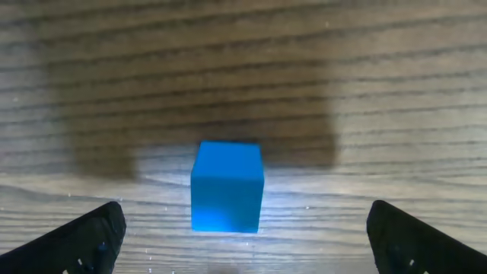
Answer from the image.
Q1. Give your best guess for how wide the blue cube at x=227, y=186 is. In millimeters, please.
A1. 26 millimeters

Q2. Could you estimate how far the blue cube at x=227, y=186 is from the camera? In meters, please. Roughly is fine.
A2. 0.09 meters

